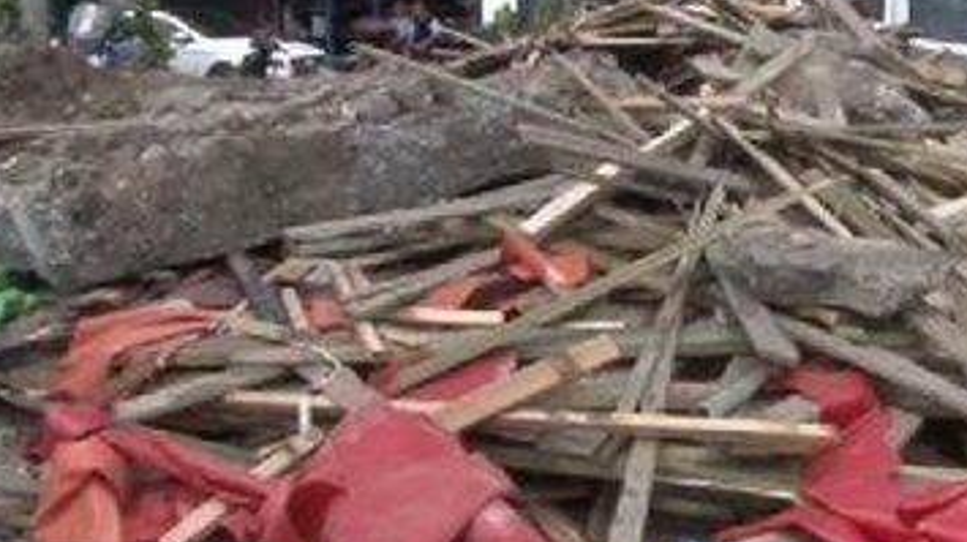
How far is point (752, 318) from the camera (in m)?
6.26
